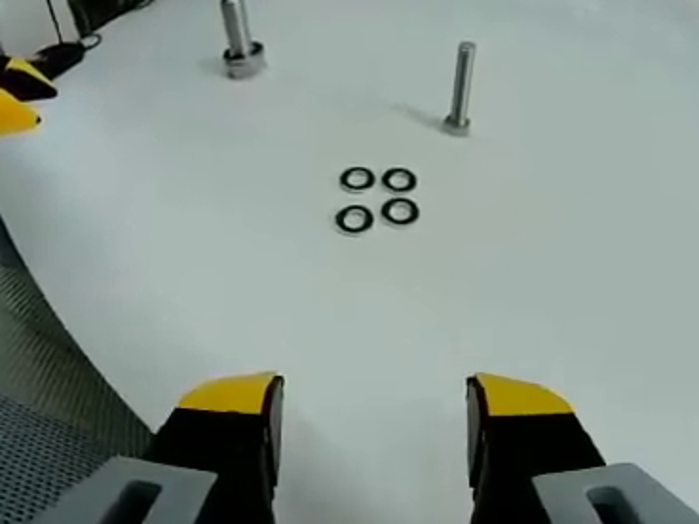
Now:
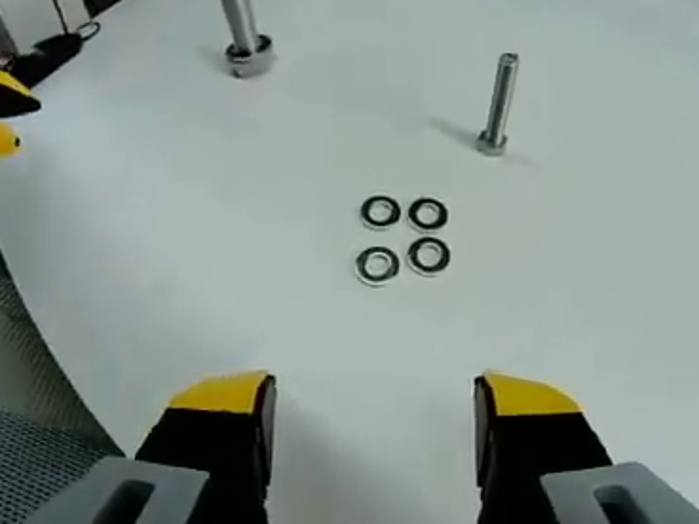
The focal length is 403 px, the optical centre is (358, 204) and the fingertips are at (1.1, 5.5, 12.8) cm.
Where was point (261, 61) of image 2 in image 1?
[253, 64]
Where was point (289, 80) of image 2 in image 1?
[278, 81]
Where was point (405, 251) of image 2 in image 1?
[379, 209]
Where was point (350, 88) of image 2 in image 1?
[332, 85]
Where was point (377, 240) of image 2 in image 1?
[354, 200]
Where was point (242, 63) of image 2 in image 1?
[237, 65]
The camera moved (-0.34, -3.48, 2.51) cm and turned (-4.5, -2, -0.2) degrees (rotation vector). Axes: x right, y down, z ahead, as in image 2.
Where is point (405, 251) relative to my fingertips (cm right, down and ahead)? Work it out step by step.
Match in image 1: (379, 209)
Lens distortion: small
Without the rotation = (379, 209) rotated by (4.5, 2, 0.2) degrees = (393, 177)
Parallax in y = 177 - 251 = -74 px
Pixels from centre = 177 - 204 = -27 px
Depth = (focal length · move down - pixels from centre · move ahead) / parallax = (403 · (-3.48) - (-27) · 2.51) / (-74) = (-1402.44 - (-67.77)) / (-74) = -1334.67 / (-74) = 18.0 cm
Right of the camera = (x - centre x) · depth / focal length = (405 - 358) · 18.0 / 403 = 2.1 cm
Down from the camera = (y - centre y) · depth / focal length = (251 - 204) · 18.0 / 403 = 2.1 cm
From the fingertips = (right, down, depth) - fingertips = (2.1, 2.1, 18.0) - (1.1, 5.5, 12.8) = (1.0, -3.4, 5.2) cm
Would closing now pinch that exact spot? no
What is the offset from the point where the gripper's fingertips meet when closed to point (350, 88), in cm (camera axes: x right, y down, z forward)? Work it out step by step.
Match in image 1: (332, 85)
Lens distortion: small
Without the rotation = (332, 85) rotated by (4.5, 2, 0.2) degrees = (346, 50)
Parallax in y = 50 - 88 = -38 px
Pixels from centre = 50 - 204 = -154 px
Depth = (focal length · move down - pixels from centre · move ahead) / parallax = (403 · (-3.48) - (-154) · 2.51) / (-38) = (-1402.44 - (-386.54)) / (-38) = -1015.9 / (-38) = 26.7 cm
Right of the camera ≈ -0.5 cm
Down from the camera ≈ -7.9 cm
From the fingertips = (right, down, depth) - fingertips = (-0.5, -7.9, 26.7) - (1.1, 5.5, 12.8) = (-1.6, -13.4, 13.9) cm
Would closing now pinch that exact spot? no
